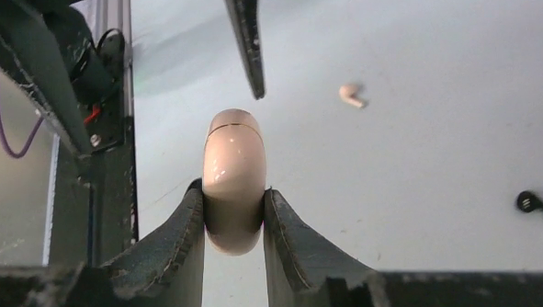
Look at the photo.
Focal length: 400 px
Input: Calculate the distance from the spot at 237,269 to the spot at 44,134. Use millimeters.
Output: Roughly 367 mm.
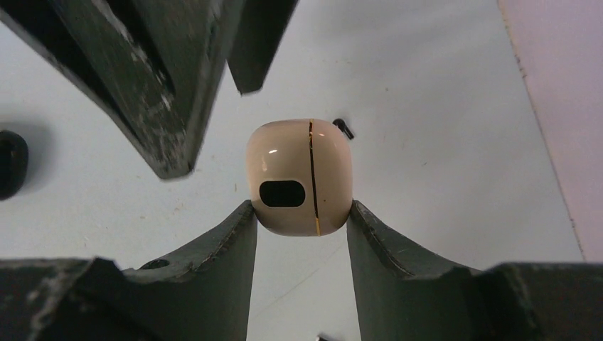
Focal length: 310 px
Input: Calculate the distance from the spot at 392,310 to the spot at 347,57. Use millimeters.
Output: Roughly 322 mm.
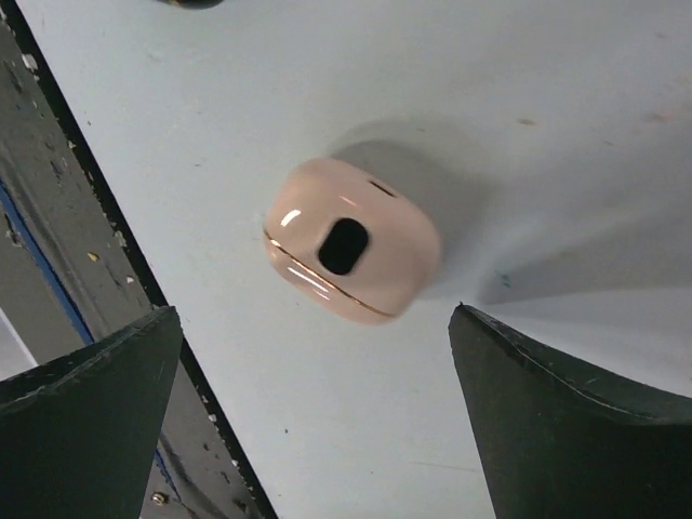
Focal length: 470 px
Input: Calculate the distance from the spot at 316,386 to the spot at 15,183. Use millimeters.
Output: Roughly 165 mm.
